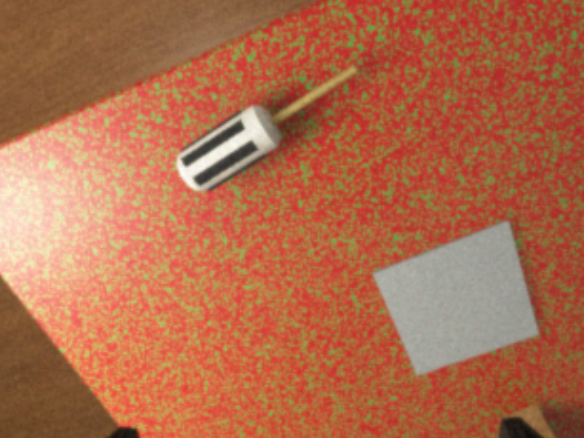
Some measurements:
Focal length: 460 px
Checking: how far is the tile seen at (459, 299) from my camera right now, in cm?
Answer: 25
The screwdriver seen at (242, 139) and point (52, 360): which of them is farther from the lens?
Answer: point (52, 360)
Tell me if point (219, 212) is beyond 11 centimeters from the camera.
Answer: Yes.
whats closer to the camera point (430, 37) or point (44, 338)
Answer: point (430, 37)
